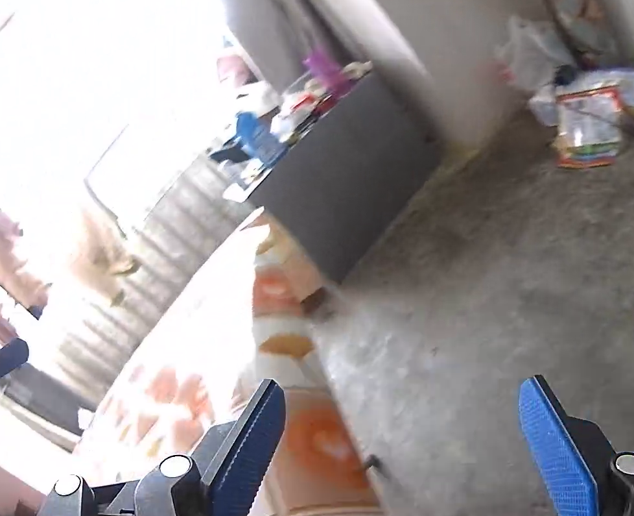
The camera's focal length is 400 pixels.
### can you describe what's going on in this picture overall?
it's a tilted view of a room with a bare concrete floor, a patterned bed or mattress and a dark grey piece of furniture with clutter piled on top. very bright light washes out the left side, and some plastic bags sit by the wall at the upper right. two blue-padded gripper fingers poke in at the bottom.

### Of the two, pixel (319,156) and pixel (92,238), which one is farther back? Return JSON.
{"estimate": "pixel (92,238)"}

### What's the depth of the grey cabinet at (342,177) in this frame? (Unit: feet) Return JSON.
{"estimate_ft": 3.9}

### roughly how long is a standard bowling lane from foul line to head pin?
about 18 metres (60 feet)

### i need the depth for pixel (494,377)
(Unit: feet) Return JSON.
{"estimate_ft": 2.1}

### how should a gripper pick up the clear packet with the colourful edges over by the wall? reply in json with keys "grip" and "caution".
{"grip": "pinch a loose edge or fold gently and lift slowly", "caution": "it looks like thin plastic, so don't squeeze hard or drag it in case it tears"}

### how far is pixel (319,156) from the grey cabinet at (342,177) in real life
(Unit: feet) Return JSON.
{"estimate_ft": 0.3}

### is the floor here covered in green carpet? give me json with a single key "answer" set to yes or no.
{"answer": "no"}

